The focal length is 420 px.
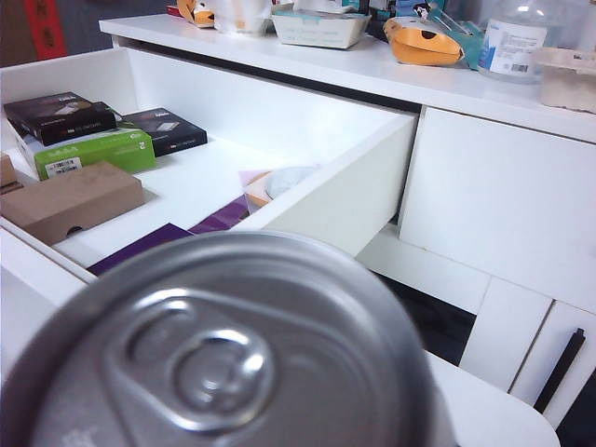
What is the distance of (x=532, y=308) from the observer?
0.528 metres

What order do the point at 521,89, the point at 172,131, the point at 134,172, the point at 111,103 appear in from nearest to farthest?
the point at 521,89
the point at 134,172
the point at 172,131
the point at 111,103

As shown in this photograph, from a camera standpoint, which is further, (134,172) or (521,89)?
(134,172)

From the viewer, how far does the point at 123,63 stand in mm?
752

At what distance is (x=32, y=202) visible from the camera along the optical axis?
0.465 m

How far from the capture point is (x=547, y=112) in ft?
1.437

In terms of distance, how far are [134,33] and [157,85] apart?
0.087 meters

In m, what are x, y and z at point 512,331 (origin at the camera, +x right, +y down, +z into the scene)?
(0.274, 0.144, 0.557)

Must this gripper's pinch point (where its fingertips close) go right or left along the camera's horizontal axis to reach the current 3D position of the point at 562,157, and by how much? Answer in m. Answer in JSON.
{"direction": "right", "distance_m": 0.277}

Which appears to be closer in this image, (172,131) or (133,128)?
(133,128)

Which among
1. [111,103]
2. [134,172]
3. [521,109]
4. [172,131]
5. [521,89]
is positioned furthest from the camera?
[111,103]

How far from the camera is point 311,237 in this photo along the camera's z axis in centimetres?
38.7

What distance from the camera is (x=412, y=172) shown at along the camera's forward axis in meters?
0.539

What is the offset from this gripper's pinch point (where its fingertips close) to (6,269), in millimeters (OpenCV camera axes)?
(-155, -11, 139)

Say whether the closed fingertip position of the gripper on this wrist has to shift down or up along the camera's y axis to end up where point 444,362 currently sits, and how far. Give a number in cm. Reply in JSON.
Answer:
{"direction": "down", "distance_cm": 15.0}

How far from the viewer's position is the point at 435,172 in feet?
1.713

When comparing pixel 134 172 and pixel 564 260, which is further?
pixel 134 172

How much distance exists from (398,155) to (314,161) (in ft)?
0.472

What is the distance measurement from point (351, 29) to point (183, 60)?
0.894 ft

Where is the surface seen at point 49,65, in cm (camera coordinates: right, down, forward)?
(-39.0, -24.1, 65.3)

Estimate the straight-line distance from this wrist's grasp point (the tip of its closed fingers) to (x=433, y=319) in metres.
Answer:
0.570

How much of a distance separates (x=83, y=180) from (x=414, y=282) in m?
0.457

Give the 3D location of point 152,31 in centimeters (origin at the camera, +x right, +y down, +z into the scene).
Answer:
(-24.6, -31.1, 69.3)

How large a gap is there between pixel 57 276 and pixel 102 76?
610 mm

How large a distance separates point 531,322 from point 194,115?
0.594 m

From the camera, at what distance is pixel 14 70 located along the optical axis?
2.015 feet

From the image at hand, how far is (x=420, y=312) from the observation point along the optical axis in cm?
62.7
